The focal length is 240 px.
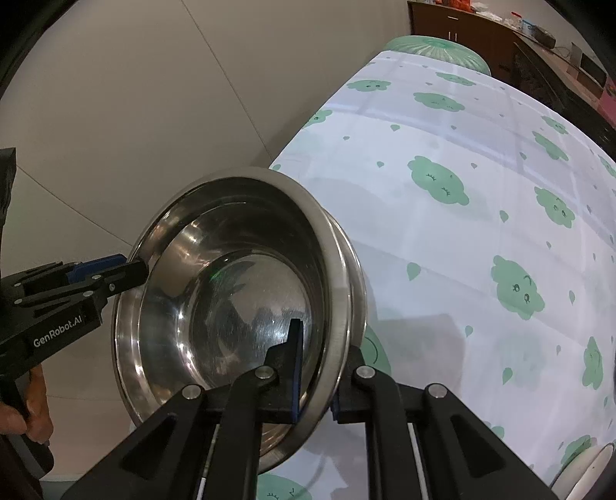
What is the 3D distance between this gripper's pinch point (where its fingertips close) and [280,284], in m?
0.040

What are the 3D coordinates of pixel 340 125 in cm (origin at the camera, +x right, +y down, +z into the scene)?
(3.6, -16.7, 24.7)

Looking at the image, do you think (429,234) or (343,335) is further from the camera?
(429,234)

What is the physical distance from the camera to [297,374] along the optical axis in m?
0.080

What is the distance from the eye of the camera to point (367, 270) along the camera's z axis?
0.593 ft

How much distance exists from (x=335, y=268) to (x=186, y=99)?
1.502 ft

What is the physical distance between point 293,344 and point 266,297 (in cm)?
6.5

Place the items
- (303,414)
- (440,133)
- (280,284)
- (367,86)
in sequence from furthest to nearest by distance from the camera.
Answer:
(367,86), (440,133), (280,284), (303,414)

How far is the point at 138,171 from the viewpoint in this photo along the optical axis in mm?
309

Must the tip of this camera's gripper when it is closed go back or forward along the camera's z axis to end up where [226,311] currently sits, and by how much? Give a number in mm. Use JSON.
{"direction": "forward", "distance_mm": 35}

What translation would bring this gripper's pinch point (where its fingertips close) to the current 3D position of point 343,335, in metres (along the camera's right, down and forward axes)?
(0.010, -0.012, -0.051)

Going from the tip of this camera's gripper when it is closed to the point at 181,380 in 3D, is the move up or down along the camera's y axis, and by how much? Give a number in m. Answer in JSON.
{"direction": "down", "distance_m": 0.054}

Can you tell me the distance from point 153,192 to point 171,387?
364mm

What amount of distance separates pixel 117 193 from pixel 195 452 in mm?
419

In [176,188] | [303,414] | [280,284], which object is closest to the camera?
[303,414]

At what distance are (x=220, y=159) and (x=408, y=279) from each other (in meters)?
0.470

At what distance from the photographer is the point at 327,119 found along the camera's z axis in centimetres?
25.7

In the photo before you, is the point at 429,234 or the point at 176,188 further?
the point at 176,188

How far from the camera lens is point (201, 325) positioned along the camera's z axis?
0.547ft

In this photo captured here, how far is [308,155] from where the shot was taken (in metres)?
0.239

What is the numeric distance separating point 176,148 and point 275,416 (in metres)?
0.465

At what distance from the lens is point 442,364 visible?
142 millimetres

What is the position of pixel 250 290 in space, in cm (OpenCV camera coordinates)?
(-4.2, 1.8, 16.3)

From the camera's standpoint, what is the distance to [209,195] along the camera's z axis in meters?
0.142

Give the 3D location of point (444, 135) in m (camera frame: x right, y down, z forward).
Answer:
(0.152, -0.145, 0.208)

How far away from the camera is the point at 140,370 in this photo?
0.132 meters

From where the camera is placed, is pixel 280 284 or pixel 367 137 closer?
pixel 280 284
